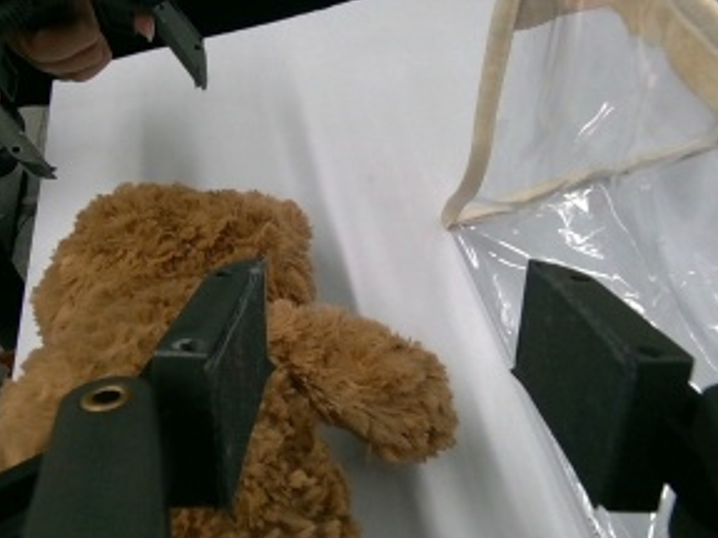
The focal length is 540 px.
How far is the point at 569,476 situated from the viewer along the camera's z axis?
26.9 cm

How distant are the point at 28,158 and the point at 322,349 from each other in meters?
0.162

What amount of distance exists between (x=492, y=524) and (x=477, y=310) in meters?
0.117

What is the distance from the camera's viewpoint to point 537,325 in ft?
0.312

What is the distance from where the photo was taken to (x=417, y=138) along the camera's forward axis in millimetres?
412

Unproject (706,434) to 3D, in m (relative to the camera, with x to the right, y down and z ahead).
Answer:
(0.040, 0.019, 0.063)

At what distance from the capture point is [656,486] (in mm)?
74

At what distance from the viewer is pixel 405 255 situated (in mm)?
354

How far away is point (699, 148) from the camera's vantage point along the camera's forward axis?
14.83 inches

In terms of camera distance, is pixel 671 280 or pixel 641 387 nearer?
pixel 641 387

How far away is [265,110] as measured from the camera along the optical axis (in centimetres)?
45.0

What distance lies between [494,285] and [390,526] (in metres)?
0.151

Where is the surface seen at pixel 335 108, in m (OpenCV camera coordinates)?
(-0.020, -0.132, 0.442)

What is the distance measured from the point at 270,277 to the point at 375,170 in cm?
18.0

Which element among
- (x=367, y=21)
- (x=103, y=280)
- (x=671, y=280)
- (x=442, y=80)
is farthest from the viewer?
(x=367, y=21)

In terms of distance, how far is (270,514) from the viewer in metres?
0.155

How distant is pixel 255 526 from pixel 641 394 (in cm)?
12.0

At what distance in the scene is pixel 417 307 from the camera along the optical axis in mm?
332

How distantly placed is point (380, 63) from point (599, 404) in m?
0.439

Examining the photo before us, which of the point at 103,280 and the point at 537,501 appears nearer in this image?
the point at 103,280

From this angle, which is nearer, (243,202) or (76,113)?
(243,202)

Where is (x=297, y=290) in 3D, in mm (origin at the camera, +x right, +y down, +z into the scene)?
(-29, 10, 257)

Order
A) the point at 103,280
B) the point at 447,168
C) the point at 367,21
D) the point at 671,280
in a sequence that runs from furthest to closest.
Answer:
the point at 367,21, the point at 447,168, the point at 671,280, the point at 103,280
